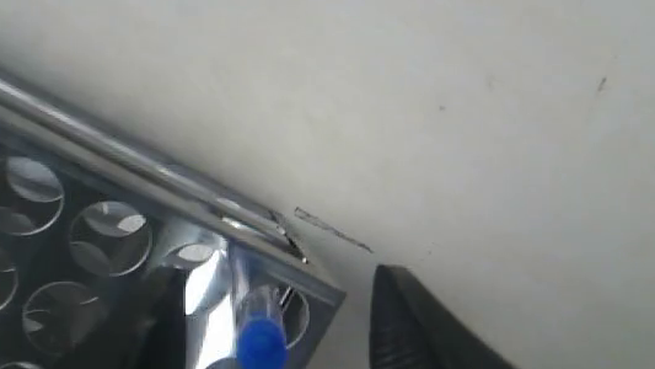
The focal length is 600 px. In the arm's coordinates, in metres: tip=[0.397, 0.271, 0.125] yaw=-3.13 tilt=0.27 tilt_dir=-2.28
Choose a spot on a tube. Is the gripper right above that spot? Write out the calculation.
Tube: pixel (258, 336)
Spot straight below the gripper: (243, 222)
Error right in the picture ≈ 0.000 m
Error up in the picture ≈ -0.018 m
Picture right, in the arm's axes = (cos(yaw), sin(yaw)) = (cos(-3.13), sin(-3.13)) = (-1.000, -0.012)
Picture up, in the arm's axes = (-sin(yaw), cos(yaw)) = (0.012, -1.000)
Move = error right × picture right + error up × picture up = 0.000 × (-1.000, -0.012) + (-0.018) × (0.012, -1.000) = (0.000, 0.018) m
Target = tip + move = (0.397, 0.271) + (0.000, 0.018) = (0.397, 0.289) m
Distance to move = √(0.000² + 0.018²) = 0.018 m
Lined up (within 0.02 m)? 0.018 < 0.02, so yes
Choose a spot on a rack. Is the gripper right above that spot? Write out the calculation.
Rack: pixel (42, 235)
Spot straight below the gripper: (243, 222)
Error right in the picture ≈ -0.055 m
Error up in the picture ≈ 0.000 m
Picture right, in the arm's axes = (cos(yaw), sin(yaw)) = (cos(-3.13), sin(-3.13)) = (-1.000, -0.012)
Picture up, in the arm's axes = (-sin(yaw), cos(yaw)) = (0.012, -1.000)
Move = error right × picture right + error up × picture up = -0.055 × (-1.000, -0.012) + 0.000 × (0.012, -1.000) = (0.055, 0.001) m
Target = tip + move = (0.397, 0.271) + (0.055, 0.001) = (0.452, 0.272) m
Distance to move = √(0.055² + 0.001²) = 0.055 m
Lined up (within 0.02 m)? 0.055 ≥ 0.02, so no
